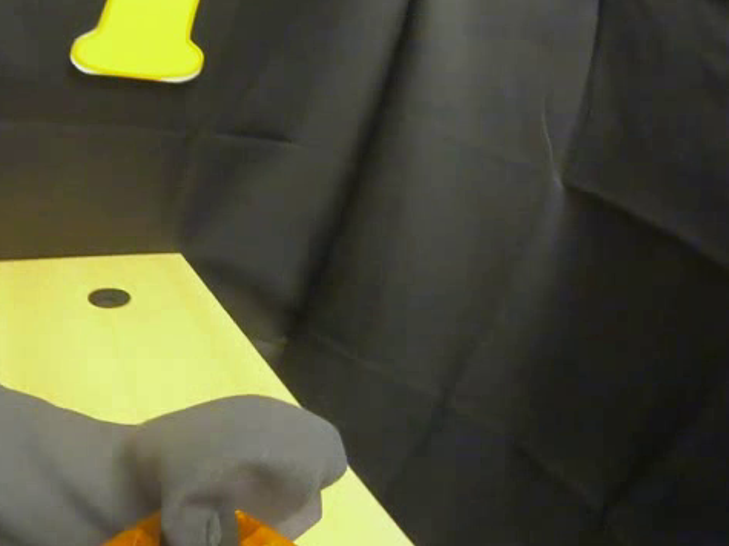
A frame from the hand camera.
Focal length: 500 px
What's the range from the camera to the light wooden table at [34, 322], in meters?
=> 0.435 meters
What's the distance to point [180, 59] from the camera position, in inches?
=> 20.2 inches
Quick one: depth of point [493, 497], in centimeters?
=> 65.5 centimeters
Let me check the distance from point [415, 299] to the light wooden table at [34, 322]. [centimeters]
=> 49.6 centimeters
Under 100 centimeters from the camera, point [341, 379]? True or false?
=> true
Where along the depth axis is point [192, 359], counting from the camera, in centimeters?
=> 46.8 centimeters
